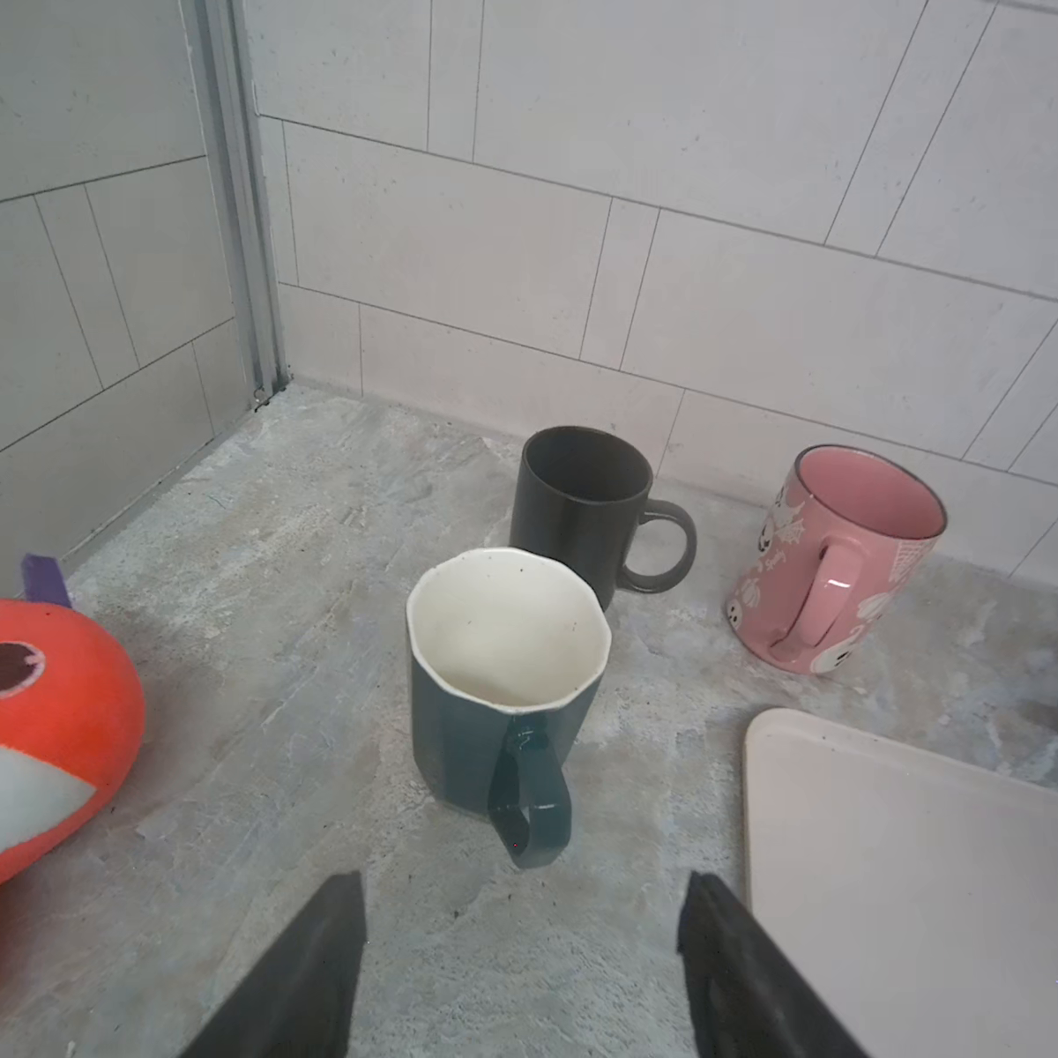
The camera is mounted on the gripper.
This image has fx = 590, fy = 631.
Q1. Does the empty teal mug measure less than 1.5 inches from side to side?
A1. no

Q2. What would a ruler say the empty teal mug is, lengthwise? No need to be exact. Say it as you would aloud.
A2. four inches

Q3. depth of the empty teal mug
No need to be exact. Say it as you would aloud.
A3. nine inches

